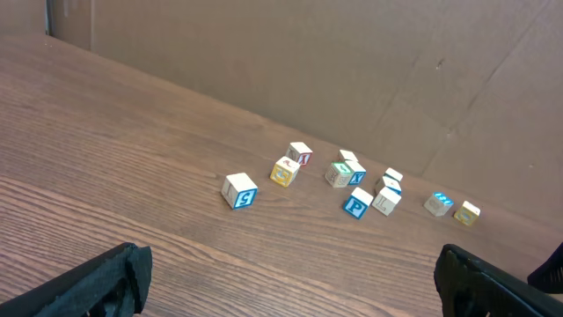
Q1. gripper aperture needed for the pale wooden cube at (239, 190)?
A1. approx. 0.039 m

Q2. Need depth of the pale wooden cube at (239, 190) from the camera.
A2. approx. 0.340 m

